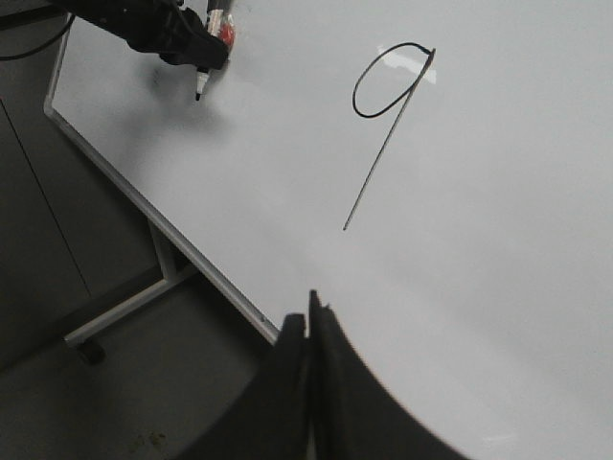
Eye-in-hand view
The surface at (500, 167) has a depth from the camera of 35.7 cm.
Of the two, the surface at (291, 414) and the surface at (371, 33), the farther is the surface at (371, 33).
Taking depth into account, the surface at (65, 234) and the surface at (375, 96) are 89.1 cm apart.
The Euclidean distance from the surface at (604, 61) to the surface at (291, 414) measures 34.1 cm.
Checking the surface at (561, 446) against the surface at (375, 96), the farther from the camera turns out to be the surface at (375, 96).
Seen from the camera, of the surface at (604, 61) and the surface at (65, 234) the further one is the surface at (65, 234).
